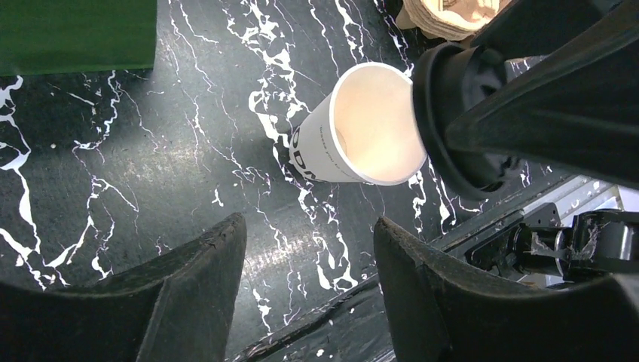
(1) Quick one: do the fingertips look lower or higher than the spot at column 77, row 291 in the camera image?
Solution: The fingertips are higher in the camera image.
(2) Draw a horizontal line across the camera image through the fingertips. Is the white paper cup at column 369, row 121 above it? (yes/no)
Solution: Yes.
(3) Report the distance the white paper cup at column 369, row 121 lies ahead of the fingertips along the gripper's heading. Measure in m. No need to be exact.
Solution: 0.12 m along the approach axis.
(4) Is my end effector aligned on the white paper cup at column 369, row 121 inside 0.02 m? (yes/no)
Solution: No.
